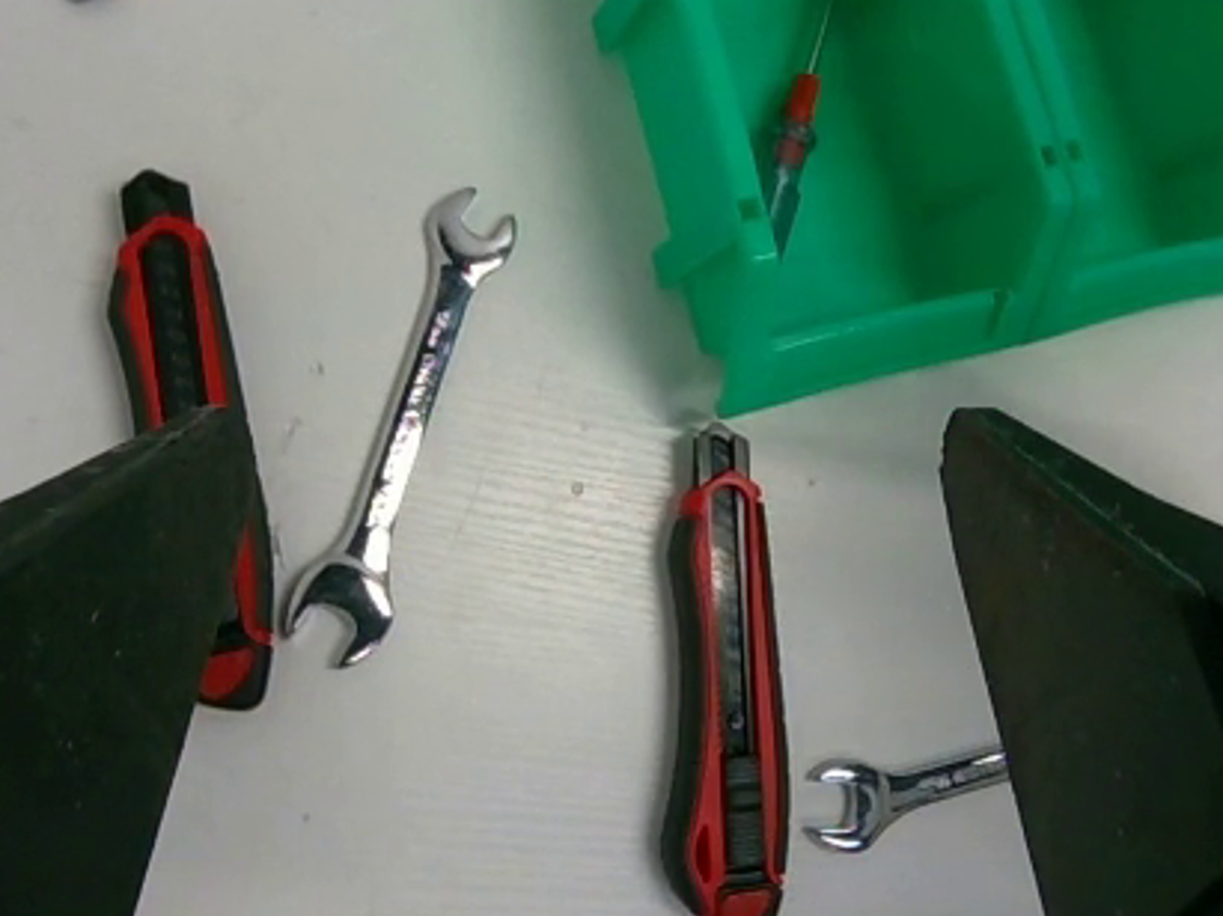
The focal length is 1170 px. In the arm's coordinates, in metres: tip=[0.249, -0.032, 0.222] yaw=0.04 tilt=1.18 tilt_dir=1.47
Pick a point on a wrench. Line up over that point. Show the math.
Wrench: at (349, 584)
Spot straight below the gripper: (391, 546)
Gap right in the image: about -0.012 m
Gap up in the image: about -0.012 m
Image right, in the arm's axes = (cos(yaw), sin(yaw)) = (cos(0.04), sin(0.04)) = (0.999, 0.040)
Image up, in the arm's axes = (-sin(yaw), cos(yaw)) = (-0.040, 0.999)
Move = gap right * image right + gap up * image up = -0.012 * (0.999, 0.040) + (-0.012) * (-0.040, 0.999) = (-0.012, -0.012) m
Target = tip + move = (0.249, -0.032) + (-0.012, -0.012) = (0.237, -0.044) m
Distance to move = sqrt((-0.012)^2 + (-0.012)^2) = 0.017 m
Lined up to begin with (within 0.02 m)? 0.017 < 0.02, so yes
